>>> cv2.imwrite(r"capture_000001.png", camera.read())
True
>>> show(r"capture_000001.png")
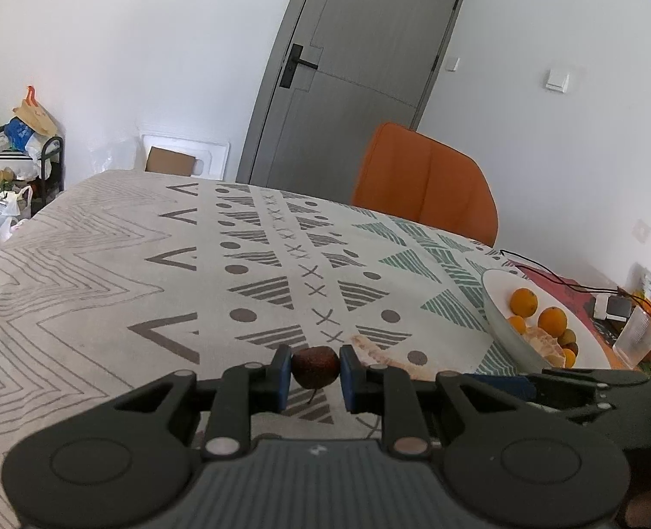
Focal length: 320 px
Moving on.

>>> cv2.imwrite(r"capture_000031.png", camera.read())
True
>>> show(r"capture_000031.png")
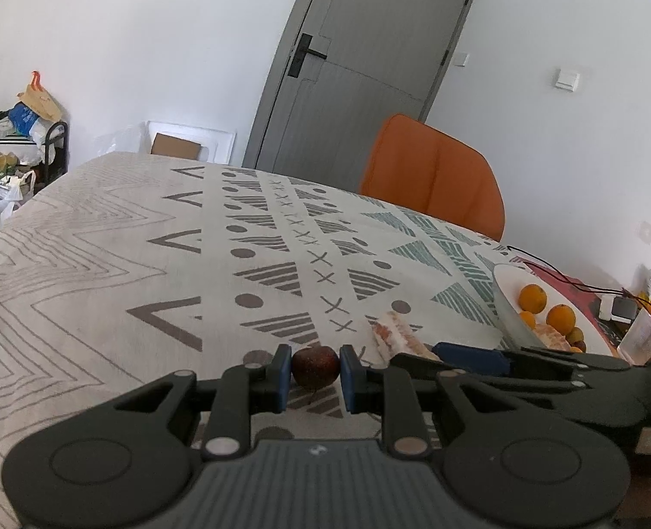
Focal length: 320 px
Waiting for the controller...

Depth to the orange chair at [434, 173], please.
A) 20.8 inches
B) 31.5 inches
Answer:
B
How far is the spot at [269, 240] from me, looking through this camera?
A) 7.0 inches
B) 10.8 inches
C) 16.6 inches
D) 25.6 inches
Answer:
B
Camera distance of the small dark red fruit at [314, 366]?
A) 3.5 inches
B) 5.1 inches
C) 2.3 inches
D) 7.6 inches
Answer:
B
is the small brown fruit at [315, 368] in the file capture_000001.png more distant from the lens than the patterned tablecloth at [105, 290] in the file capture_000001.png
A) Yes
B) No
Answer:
B
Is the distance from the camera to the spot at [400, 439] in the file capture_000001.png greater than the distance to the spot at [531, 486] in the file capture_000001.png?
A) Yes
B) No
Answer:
A
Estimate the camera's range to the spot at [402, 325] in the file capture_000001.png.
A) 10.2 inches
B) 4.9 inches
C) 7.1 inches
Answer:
A
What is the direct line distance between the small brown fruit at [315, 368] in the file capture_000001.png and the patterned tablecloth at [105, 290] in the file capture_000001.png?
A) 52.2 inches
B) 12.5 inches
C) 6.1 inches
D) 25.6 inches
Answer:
C
